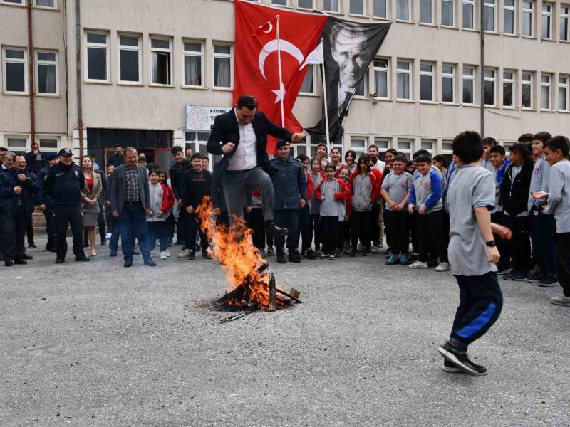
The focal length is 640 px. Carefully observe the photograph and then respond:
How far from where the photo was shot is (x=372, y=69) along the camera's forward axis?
31.2 meters

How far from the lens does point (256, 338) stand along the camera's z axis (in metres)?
6.40

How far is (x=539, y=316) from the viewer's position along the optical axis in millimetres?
7356

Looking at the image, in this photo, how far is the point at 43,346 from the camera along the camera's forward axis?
6.24 metres

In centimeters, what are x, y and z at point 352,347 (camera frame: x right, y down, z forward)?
(63, 126, 603)

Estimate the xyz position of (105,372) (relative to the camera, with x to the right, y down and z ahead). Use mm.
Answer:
(-1487, 1322, 5348)

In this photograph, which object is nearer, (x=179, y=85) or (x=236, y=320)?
(x=236, y=320)

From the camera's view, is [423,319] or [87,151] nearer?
[423,319]

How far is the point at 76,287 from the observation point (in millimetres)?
9712

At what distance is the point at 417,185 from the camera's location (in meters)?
11.9

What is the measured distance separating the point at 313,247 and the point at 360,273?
4750 millimetres

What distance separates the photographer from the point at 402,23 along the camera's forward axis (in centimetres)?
3189

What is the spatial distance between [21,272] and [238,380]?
7826 mm

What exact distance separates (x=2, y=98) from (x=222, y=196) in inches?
789

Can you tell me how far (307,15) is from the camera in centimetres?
2579

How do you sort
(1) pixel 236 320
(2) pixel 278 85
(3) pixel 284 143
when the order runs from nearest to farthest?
1. (1) pixel 236 320
2. (3) pixel 284 143
3. (2) pixel 278 85

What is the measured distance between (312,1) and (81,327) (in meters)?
25.7

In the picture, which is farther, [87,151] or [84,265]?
[87,151]

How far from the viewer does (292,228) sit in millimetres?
12835

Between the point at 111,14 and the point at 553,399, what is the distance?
24538mm

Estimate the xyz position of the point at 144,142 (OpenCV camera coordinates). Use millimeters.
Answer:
(-5759, -2917, 26499)

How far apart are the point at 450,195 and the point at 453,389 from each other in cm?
163

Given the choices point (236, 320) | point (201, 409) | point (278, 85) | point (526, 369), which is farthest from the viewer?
point (278, 85)
